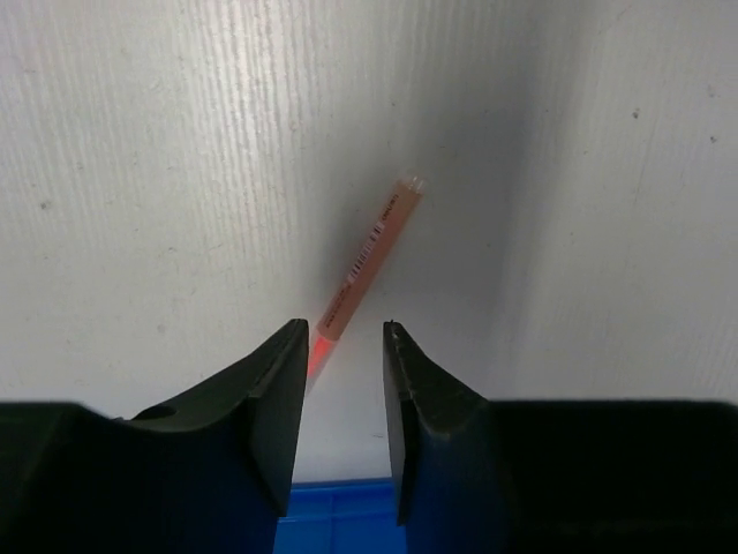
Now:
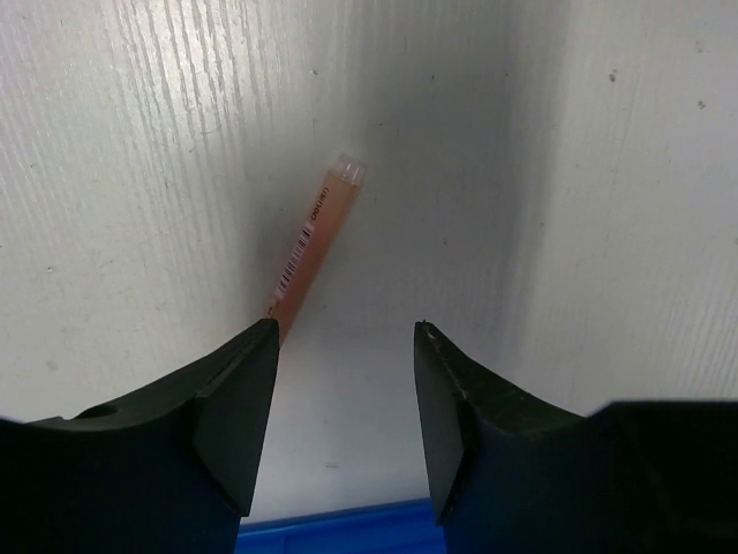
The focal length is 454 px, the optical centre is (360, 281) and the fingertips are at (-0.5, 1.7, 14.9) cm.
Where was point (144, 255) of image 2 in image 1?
[245, 242]
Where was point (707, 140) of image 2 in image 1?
[719, 169]
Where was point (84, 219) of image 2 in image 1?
[202, 211]
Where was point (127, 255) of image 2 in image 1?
[231, 242]
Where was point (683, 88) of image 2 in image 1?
[697, 125]
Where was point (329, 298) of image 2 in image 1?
[390, 285]
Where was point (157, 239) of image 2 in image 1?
[256, 230]
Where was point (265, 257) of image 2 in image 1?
[341, 248]
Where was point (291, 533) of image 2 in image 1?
[337, 493]
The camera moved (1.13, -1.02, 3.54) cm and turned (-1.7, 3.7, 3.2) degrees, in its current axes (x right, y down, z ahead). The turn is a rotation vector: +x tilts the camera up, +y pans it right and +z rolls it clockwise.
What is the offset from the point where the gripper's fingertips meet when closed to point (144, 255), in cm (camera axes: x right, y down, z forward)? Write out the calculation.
Match in image 1: (245, 242)
Lens distortion: small
Without the rotation = (245, 242) rotated by (1.7, -3.7, -3.2) degrees = (210, 235)
Shift in x = 210 - 144 = 66 px
Pixels from centre = 210 - 360 = -150 px
Depth = (focal length * move right - pixels from centre * move ahead) / shift = (454 * 1.13 - (-150) * 3.54) / 66 = (513.02 - (-531)) / 66 = 1044.02 / 66 = 15.8 cm
Right of the camera = (x - centre x) * depth / focal length = (144 - 360) * 15.8 / 454 = -7.5 cm
Down from the camera = (y - centre y) * depth / focal length = (255 - 281) * 15.8 / 454 = -0.9 cm
From the fingertips = (right, down, depth) - fingertips = (-7.5, -0.9, 15.8) - (-0.5, 1.7, 14.9) = (-7.0, -2.6, 0.9) cm
Between the fingers? no
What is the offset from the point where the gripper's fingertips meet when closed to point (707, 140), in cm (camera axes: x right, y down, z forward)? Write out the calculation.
Match in image 1: (719, 169)
Lens distortion: small
Without the rotation = (719, 169) rotated by (1.7, -3.7, -3.2) degrees = (669, 142)
Shift in x = 669 - 707 = -38 px
Pixels from centre = 669 - 360 = 309 px
Depth = (focal length * move right - pixels from centre * move ahead) / shift = (454 * 1.13 - 309 * 3.54) / (-38) = (513.02 - 1093.86) / (-38) = -580.84 / (-38) = 15.3 cm
Right of the camera ~ 11.9 cm
Down from the camera ~ -4.8 cm
From the fingertips = (right, down, depth) - fingertips = (11.9, -4.8, 15.3) - (-0.5, 1.7, 14.9) = (12.4, -6.5, 0.4) cm
Between the fingers? no
